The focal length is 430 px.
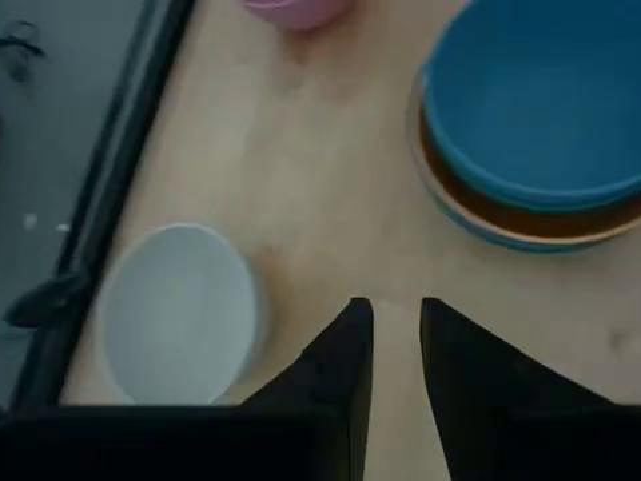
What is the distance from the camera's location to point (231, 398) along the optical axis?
15.70 inches

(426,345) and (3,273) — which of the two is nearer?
(426,345)

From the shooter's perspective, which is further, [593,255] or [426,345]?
[593,255]

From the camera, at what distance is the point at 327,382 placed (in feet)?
0.21

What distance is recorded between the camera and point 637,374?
280 millimetres

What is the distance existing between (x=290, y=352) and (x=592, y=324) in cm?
24.4

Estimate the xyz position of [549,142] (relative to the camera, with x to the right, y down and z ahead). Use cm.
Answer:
(13.0, -5.6, 23.4)

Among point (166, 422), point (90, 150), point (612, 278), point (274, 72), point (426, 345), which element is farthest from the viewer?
point (90, 150)

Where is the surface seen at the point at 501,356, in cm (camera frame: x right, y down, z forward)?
(3.1, 2.0, 7.2)

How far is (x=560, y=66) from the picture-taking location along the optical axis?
0.800ft

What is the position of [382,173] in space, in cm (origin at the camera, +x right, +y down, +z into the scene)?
(5.6, -6.0, 38.3)

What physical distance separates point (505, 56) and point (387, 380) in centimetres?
25.0

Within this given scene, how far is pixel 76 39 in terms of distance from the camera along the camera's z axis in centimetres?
179.9

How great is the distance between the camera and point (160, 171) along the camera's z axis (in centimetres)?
48.1

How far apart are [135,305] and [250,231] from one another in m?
0.12

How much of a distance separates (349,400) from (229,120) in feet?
1.43

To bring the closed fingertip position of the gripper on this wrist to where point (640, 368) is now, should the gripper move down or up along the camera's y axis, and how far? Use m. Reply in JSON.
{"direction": "down", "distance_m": 0.069}

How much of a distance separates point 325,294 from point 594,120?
24.3 cm

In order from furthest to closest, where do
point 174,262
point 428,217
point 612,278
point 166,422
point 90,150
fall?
point 90,150 → point 174,262 → point 428,217 → point 612,278 → point 166,422

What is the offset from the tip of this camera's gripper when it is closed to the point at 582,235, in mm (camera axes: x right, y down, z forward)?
(124, -23, 116)

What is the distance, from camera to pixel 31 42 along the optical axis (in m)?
1.91

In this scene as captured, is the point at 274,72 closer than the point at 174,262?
No

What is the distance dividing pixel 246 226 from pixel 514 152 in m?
0.27

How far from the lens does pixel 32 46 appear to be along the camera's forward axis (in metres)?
1.88

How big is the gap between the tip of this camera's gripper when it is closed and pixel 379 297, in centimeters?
25.8

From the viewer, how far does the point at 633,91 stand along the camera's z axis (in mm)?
224

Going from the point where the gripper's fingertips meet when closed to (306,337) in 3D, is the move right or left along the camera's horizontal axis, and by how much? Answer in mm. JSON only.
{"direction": "left", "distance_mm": 32}
